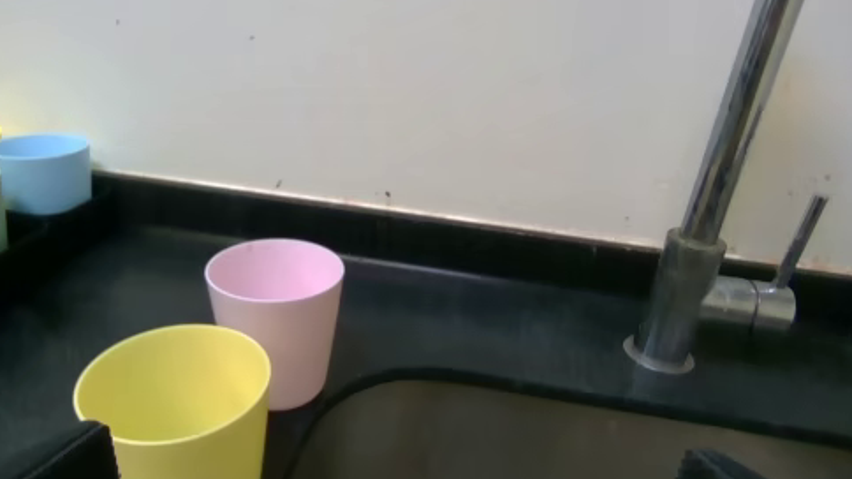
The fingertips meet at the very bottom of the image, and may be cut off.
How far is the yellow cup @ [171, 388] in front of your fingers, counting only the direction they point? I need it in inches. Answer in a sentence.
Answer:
In the gripper's forward direction, the gap from the tips to the yellow cup @ [171, 388] measures 5.6 in.
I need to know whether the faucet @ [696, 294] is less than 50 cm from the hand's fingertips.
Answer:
yep
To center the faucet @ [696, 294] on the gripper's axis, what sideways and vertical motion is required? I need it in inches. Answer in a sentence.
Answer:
The in-plane displacement from the gripper axis to the faucet @ [696, 294] amounts to 7.8 in right and 4.9 in down.
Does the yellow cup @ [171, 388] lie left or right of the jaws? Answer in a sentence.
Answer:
The side of the gripper that the yellow cup @ [171, 388] is on is the left.
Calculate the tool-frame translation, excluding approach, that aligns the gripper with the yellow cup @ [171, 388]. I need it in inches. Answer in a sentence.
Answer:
Aligning the claw with the yellow cup @ [171, 388] in gripper coordinates takes 4.3 in left and 4.2 in down.
